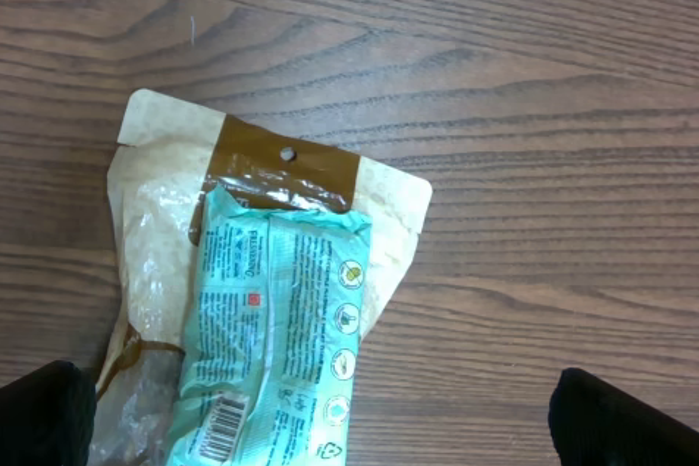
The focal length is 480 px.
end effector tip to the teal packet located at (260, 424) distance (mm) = 119
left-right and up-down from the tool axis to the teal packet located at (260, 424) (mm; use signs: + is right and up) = (-22, -92)
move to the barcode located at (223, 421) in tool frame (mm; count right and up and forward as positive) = (-37, -89, 70)
